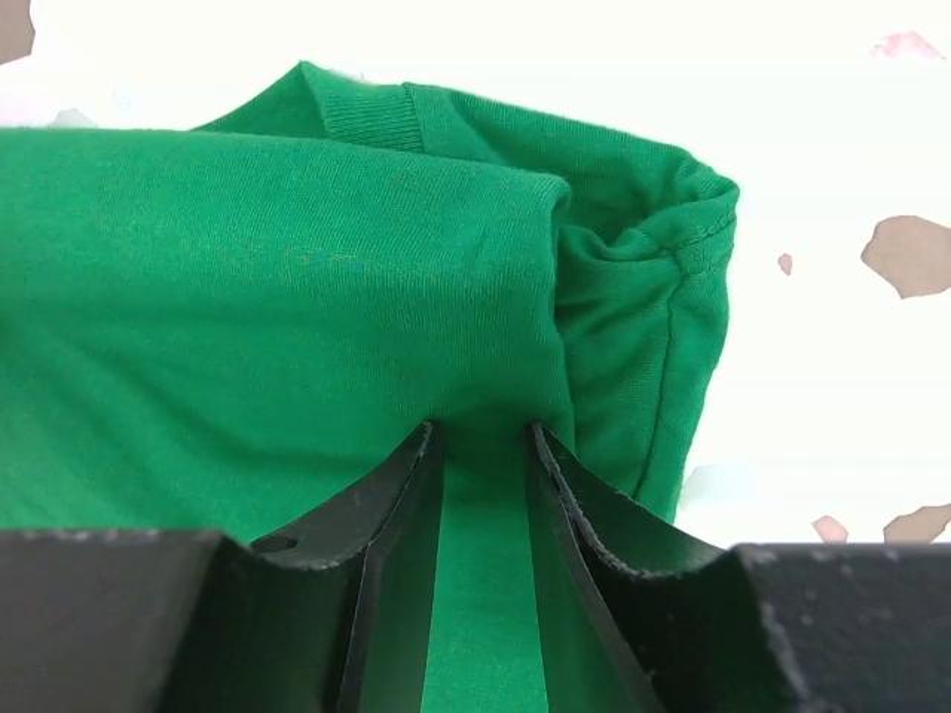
Lateral shift needed to align the end effector with the bright green soft-fabric t-shirt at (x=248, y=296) in metres? Left 0.047 metres.
